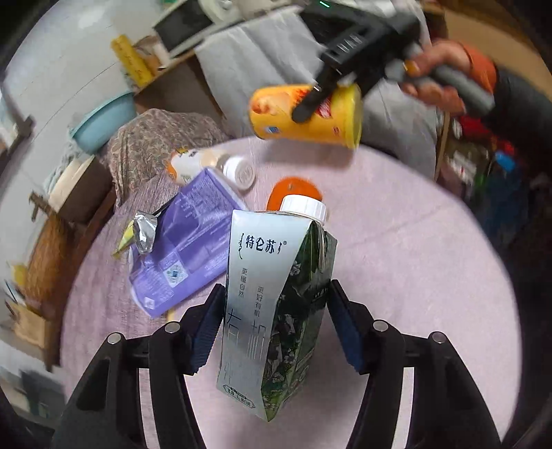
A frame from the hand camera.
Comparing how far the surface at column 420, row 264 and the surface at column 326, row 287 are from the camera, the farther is the surface at column 420, row 264.
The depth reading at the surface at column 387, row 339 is 6.5 cm.
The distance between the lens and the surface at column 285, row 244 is 8.9 cm.
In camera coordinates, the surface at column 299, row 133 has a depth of 19.5 cm.
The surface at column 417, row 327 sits 12.4 cm from the camera.
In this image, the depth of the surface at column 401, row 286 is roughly 14.7 cm.
